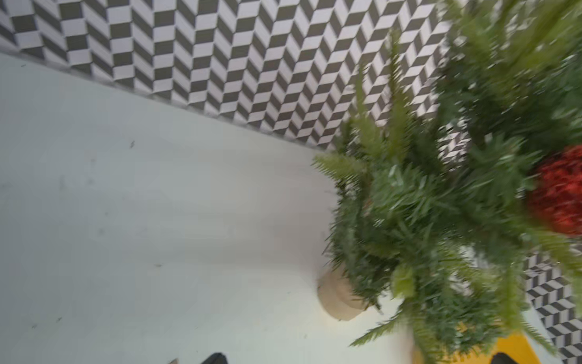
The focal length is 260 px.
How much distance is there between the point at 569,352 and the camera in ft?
1.610

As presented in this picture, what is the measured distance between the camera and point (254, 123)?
577 mm

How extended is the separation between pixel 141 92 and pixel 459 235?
21.39 inches

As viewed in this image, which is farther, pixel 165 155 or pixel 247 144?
pixel 247 144

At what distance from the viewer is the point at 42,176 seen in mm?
378

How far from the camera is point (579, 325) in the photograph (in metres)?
0.485

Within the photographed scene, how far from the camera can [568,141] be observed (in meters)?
0.126

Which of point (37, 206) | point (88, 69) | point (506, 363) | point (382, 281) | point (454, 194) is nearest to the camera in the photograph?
point (506, 363)

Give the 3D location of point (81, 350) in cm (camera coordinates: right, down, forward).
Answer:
(-19.3, 14.9, 27.7)

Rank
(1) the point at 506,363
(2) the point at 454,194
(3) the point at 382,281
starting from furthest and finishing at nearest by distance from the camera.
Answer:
1. (3) the point at 382,281
2. (2) the point at 454,194
3. (1) the point at 506,363

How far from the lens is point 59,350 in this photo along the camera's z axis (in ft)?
0.898

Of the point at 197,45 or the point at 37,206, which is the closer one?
the point at 37,206

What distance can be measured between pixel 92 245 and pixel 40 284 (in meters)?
0.051

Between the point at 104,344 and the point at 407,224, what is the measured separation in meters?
0.308

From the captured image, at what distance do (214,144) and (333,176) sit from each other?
342mm

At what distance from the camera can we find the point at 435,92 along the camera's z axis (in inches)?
7.37

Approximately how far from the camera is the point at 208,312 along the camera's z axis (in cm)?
32.9

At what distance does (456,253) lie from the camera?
174mm

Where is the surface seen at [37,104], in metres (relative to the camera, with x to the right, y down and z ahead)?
(-0.334, -0.093, 0.449)

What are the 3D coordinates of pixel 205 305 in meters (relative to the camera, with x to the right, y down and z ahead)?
(-0.100, 0.142, 0.334)

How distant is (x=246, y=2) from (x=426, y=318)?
1.488 ft

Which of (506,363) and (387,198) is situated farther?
(387,198)

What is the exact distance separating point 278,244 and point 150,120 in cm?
29.2
